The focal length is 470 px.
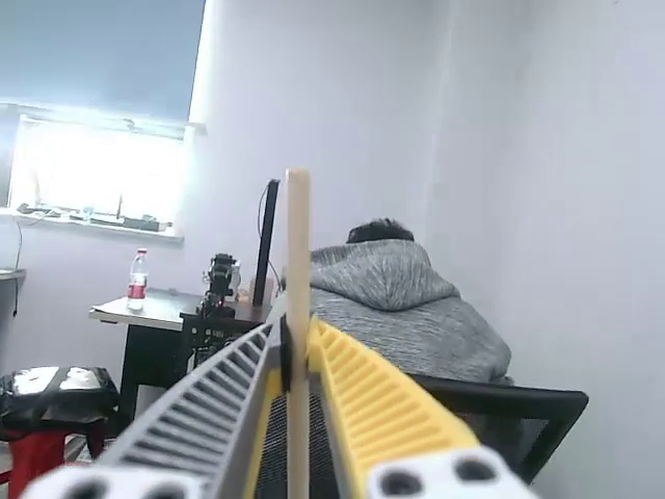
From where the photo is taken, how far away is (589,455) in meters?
1.128

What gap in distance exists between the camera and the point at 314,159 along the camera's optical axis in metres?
2.055

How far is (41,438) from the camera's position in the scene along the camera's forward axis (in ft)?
4.453

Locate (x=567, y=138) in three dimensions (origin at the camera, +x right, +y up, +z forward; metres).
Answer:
(0.733, 0.314, 1.407)

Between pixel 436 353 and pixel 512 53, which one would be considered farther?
pixel 512 53

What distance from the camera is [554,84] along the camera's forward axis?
1.516 meters

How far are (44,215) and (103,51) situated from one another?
73.3cm

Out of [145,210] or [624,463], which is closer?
[624,463]

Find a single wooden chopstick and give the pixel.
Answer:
(298, 250)

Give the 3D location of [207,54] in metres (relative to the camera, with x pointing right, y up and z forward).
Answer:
(-0.481, 0.799, 1.993)

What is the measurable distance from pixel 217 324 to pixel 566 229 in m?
1.012

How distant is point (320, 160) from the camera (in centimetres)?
205.7

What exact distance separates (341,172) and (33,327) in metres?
1.483

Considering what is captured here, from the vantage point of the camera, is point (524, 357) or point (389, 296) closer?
point (389, 296)

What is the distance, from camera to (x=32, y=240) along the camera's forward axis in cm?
201.0

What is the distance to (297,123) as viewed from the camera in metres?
2.038

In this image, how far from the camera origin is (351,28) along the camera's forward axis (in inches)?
79.27

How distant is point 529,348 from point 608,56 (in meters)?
0.853
